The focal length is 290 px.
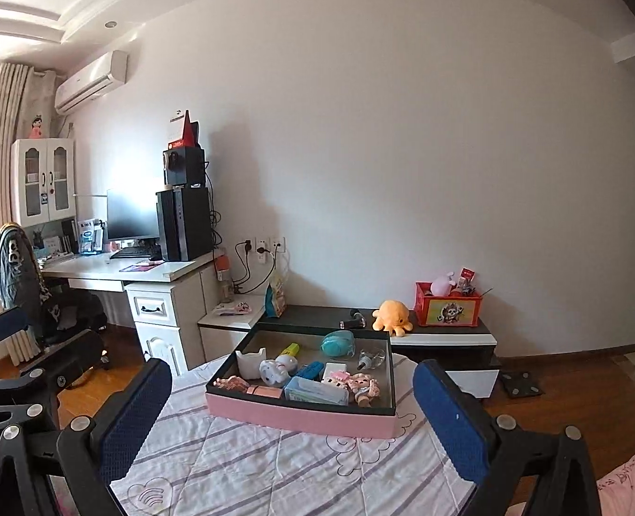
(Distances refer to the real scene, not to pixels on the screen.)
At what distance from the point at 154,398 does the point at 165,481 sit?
0.300m

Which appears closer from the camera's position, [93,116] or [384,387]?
[384,387]

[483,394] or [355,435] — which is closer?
[355,435]

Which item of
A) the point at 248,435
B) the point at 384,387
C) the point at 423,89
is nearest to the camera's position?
the point at 248,435

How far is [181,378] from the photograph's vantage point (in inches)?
18.54

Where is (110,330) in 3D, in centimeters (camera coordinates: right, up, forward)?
(-179.0, -60.6, 199.4)

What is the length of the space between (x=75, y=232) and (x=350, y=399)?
8.325 feet

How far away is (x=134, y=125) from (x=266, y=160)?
107.5 centimetres

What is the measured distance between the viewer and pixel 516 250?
4.624 feet

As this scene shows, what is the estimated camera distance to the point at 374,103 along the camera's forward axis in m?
1.384

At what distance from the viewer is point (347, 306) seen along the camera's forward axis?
161.9cm

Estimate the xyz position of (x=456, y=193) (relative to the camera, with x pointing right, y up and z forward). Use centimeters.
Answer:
(75.6, 35.5, 141.2)

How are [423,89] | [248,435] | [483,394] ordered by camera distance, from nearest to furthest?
[248,435], [483,394], [423,89]

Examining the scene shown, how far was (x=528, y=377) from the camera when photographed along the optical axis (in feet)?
4.498

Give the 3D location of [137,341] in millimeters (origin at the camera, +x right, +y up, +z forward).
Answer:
(-1404, -636, 1880)

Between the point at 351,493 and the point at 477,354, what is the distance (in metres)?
1.211

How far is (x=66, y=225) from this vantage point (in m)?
1.780

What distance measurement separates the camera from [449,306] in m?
1.325

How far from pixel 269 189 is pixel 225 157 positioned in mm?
329

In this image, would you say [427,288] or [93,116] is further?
[93,116]

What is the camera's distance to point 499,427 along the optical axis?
2.72 inches

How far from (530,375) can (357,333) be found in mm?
1648

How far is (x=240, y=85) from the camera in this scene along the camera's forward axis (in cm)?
145.1
